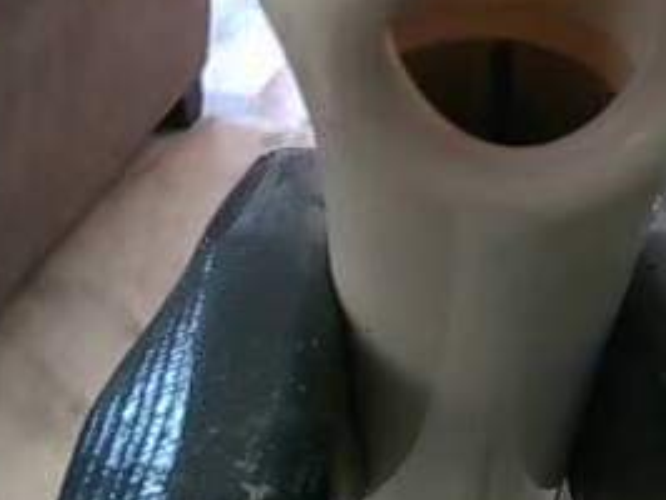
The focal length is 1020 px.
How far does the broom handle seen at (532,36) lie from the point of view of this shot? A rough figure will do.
0.06m, roughly.
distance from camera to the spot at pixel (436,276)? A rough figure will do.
I'd say 0.06m.
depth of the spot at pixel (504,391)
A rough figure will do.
The spot at pixel (504,391) sits about 0.07m away.
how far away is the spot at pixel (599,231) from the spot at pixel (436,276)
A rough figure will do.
Looks like 0.01m.
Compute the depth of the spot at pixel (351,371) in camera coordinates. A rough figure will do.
The spot at pixel (351,371) sits about 0.07m away.
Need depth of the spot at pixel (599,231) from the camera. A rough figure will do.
It's 0.06m away.
